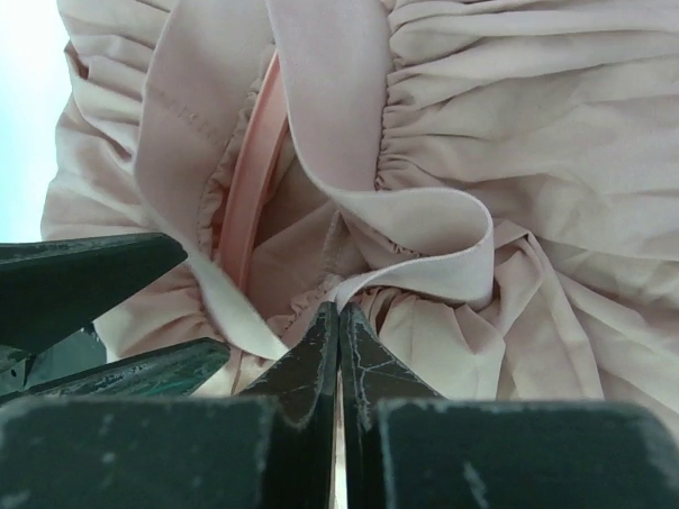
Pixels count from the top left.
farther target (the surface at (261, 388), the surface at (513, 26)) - the surface at (513, 26)
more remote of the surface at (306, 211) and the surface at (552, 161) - the surface at (306, 211)
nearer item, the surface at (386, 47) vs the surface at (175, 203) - the surface at (386, 47)
